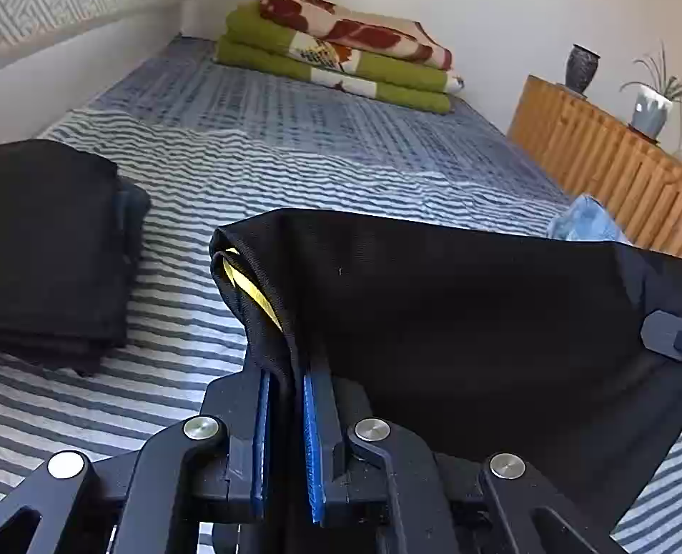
Operator: Estimate the camera's range to point (422, 334). Answer in centimeters. Just the number.
Robot: 17.8
Operator: Estimate the camera's range to point (213, 462). Answer in centimeters. Just the number.
Robot: 7.5
Operator: Estimate the camera's range to point (318, 101). Answer in centimeters. Just the number.
Robot: 135.5
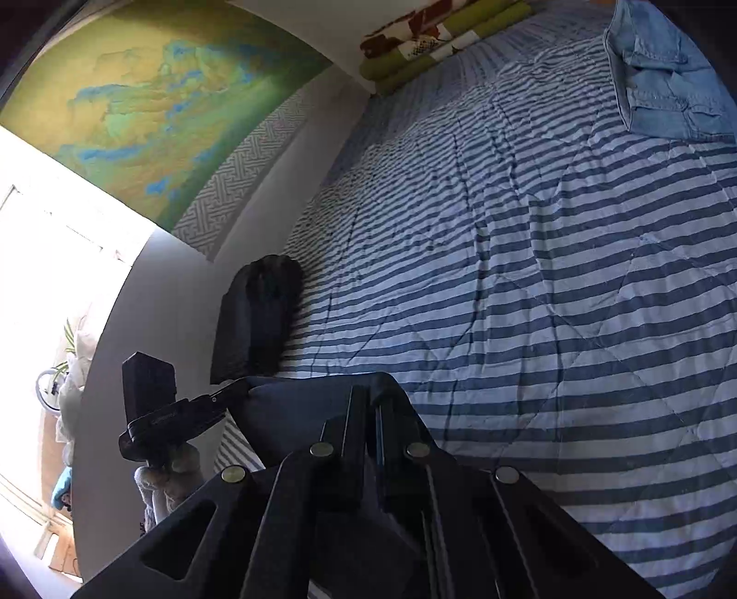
Operator: Estimate the camera's range to point (515, 512). Answer in centimeters. Just the number.
Robot: 4.9
Operator: Estimate the camera's range to point (396, 474). Answer in centimeters. Just the number.
Robot: 7.0
Operator: Estimate the camera's range to point (452, 238). Answer in centimeters. Just the number.
Robot: 31.8
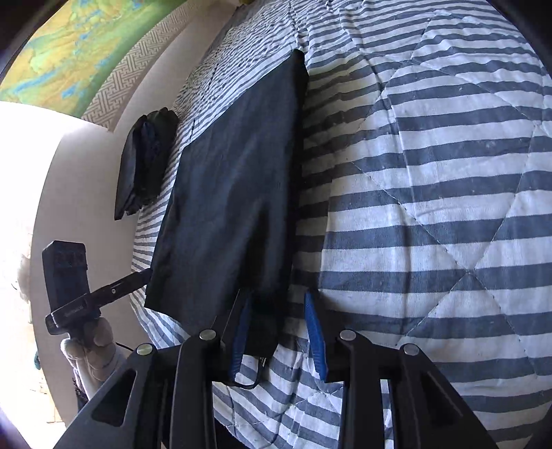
Operator: Estimate the camera's range to point (413, 181). Answer in centimeters. Just the number.
Robot: 9.2
Operator: Estimate the camera's range to point (295, 159). Answer in centimeters. Just the number.
Robot: 12.8
Operator: Estimate the camera's range to point (273, 230). Answer in centimeters. Just the number.
Robot: 12.9
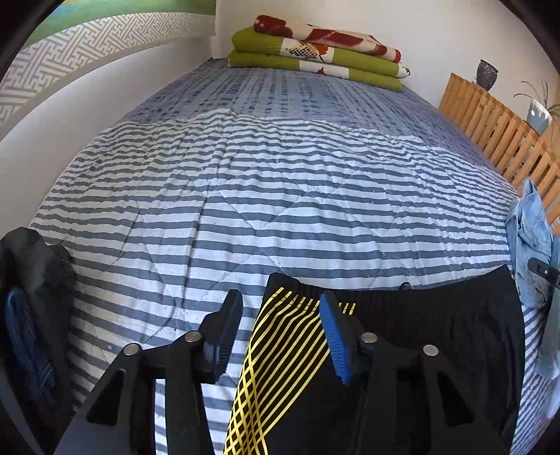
Operator: Estimate the camera's range to point (120, 318). Answer in centimeters. Just the number.
Robot: 16.3
Operator: Estimate the camera's range to point (229, 247). Answer in centimeters. Just the number.
Robot: 22.0
Operator: Estimate the camera's range to point (253, 334). Answer in centimeters. Just the number.
Robot: 14.9
